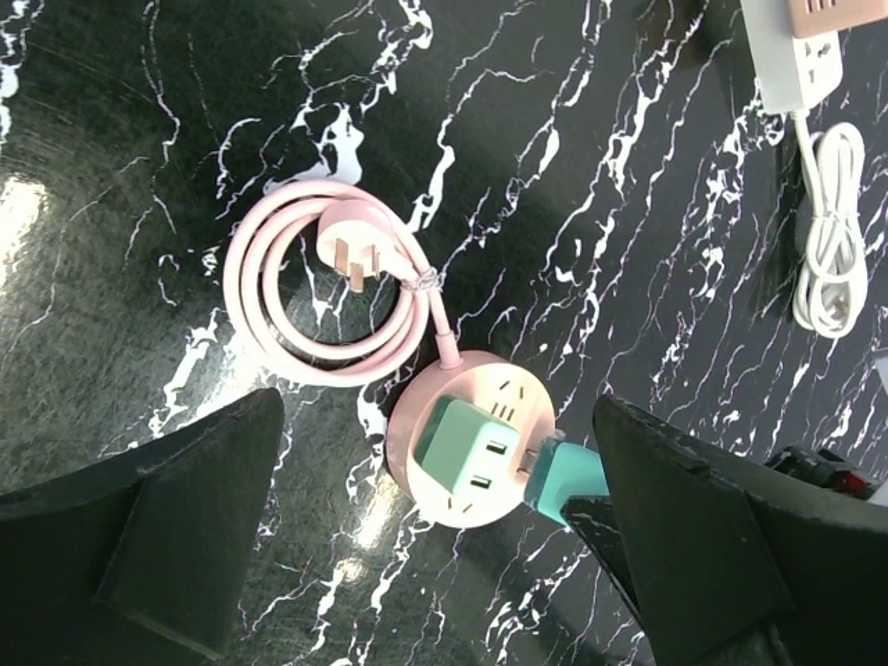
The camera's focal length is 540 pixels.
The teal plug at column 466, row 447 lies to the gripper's right.
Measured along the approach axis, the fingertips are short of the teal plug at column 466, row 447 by 5.2 cm.
